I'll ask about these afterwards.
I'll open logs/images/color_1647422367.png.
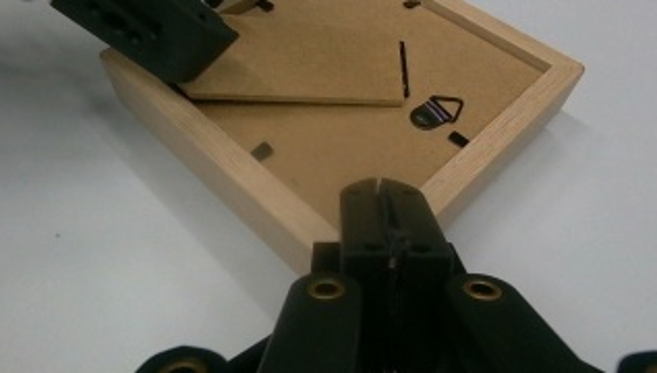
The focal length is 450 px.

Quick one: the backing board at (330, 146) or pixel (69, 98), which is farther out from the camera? pixel (69, 98)
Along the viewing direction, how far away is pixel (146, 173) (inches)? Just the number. 6.4
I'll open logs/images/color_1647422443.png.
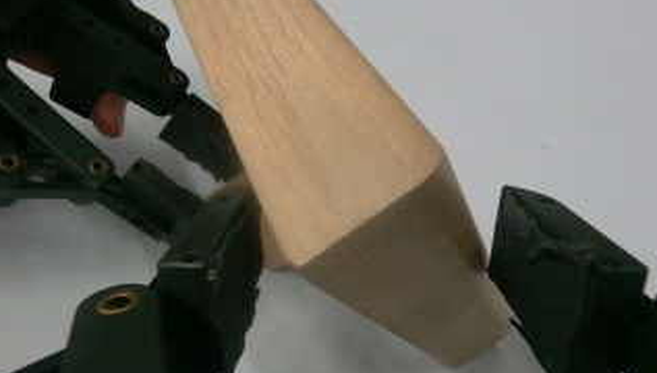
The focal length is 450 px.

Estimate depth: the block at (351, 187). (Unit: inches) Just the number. 2.7
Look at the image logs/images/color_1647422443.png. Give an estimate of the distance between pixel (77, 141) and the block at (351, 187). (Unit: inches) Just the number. 4.3
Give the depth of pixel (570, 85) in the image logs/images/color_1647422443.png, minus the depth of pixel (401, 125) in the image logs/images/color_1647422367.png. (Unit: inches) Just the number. 4.3
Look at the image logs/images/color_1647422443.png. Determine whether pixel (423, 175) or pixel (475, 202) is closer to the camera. pixel (423, 175)
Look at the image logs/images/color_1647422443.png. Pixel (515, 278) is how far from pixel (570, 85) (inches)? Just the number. 8.3
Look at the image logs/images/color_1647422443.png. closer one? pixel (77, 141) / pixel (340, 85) pixel (340, 85)
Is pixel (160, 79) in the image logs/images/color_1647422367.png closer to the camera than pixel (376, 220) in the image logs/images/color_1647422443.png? No.
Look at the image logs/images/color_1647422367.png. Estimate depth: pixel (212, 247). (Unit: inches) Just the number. 5.7
